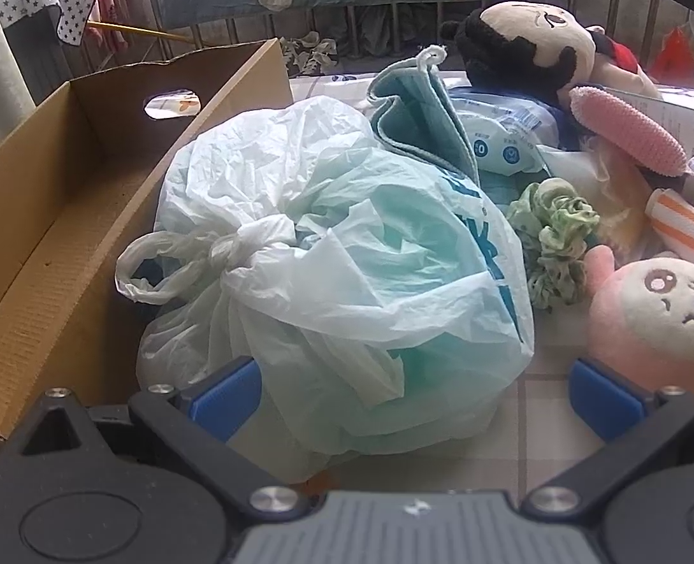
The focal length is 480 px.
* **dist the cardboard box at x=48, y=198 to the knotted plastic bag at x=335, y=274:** 0.46 metres
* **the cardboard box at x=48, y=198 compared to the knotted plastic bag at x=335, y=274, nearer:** The knotted plastic bag
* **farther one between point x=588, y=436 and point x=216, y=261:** Point x=588, y=436
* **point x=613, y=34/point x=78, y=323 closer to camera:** Point x=78, y=323
